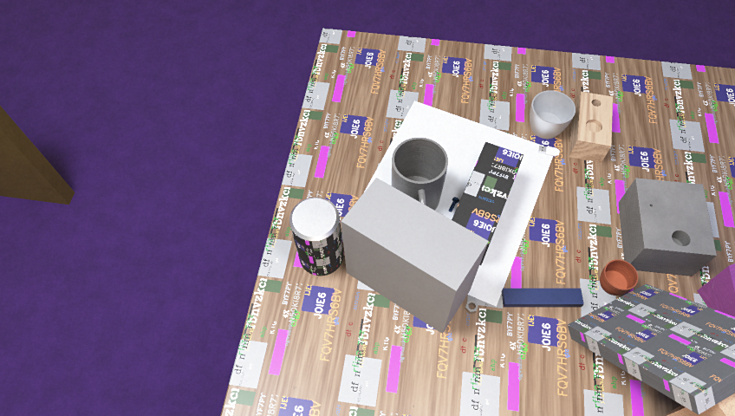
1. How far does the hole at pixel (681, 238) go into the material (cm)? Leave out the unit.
2.3
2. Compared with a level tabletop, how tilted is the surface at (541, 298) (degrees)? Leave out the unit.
0
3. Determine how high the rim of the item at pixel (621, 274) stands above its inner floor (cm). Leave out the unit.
2.8
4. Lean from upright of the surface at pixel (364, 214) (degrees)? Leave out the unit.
90
